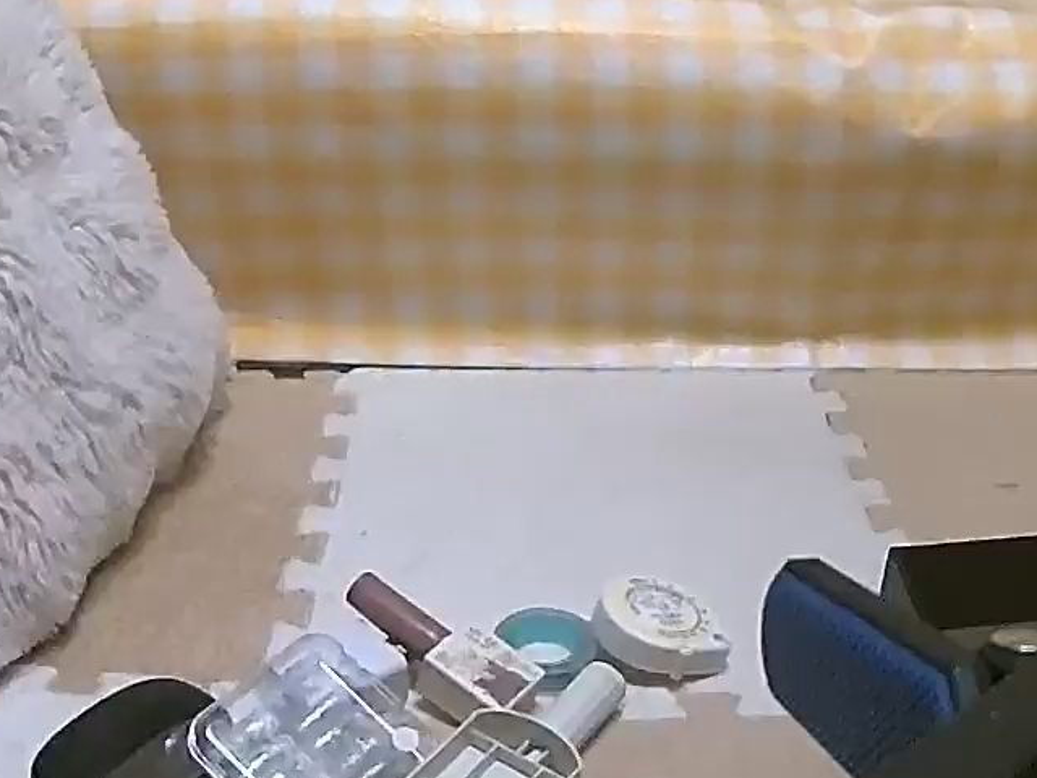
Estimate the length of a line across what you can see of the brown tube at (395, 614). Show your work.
Actual size ≈ 4.3 cm
Endpoints: (355, 580), (433, 646)
Size in the image = √((433 - 355)² + (646 - 580)²) = 102 px
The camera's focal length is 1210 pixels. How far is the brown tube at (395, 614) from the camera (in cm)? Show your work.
Distance = focal length · actual size / size in the image = 1210 · 4.3 / 102 = 51.0 cm
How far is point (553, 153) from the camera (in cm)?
65.8
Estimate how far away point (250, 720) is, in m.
0.431
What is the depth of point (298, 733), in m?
0.431
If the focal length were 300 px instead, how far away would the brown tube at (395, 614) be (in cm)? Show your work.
Distance = focal length · actual size / size in the image = 300 · 4.3 / 102 = 12.6 cm
